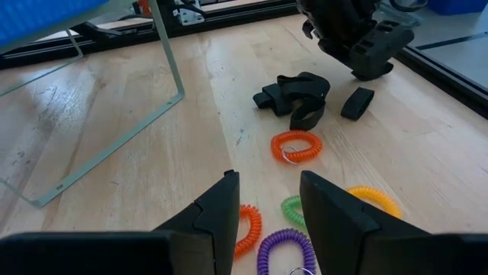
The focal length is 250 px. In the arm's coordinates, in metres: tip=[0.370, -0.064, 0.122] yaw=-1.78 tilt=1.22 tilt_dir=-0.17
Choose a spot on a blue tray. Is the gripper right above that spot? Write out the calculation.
Blue tray: at (27, 15)
Spot straight below the gripper: below the picture
Offset right in the picture: about -0.169 m
Offset up in the picture: about 0.129 m
Picture right, in the arm's axes = (cos(yaw), sin(yaw)) = (cos(-1.78), sin(-1.78)) = (-0.208, -0.978)
Picture up, in the arm's axes = (-sin(yaw), cos(yaw)) = (0.978, -0.208)
Move = offset right * picture right + offset up * picture up = -0.169 * (-0.208, -0.978) + 0.129 * (0.978, -0.208) = (0.161, 0.138) m
Goal = tip + move = (0.370, -0.064) + (0.161, 0.138) = (0.531, 0.074) m
Distance to move = sqrt(0.161^2 + 0.138^2) = 0.212 m
Lined up (within 0.02 m)? 0.212 >= 0.02, so no
